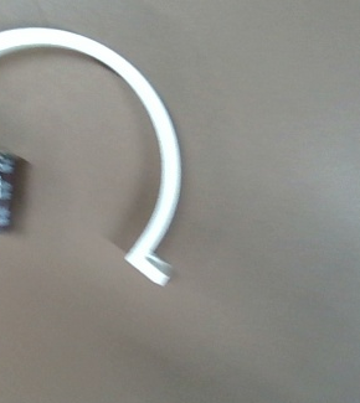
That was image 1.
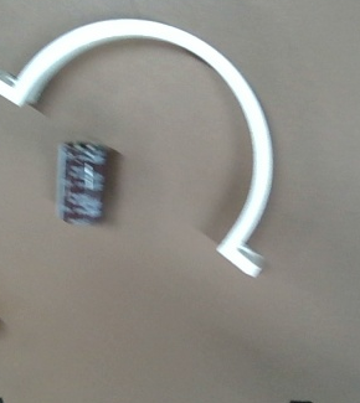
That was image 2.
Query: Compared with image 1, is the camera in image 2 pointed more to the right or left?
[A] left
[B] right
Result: [A]
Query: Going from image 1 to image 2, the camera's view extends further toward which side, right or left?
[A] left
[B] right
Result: [A]
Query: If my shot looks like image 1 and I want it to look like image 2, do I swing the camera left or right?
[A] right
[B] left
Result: [B]
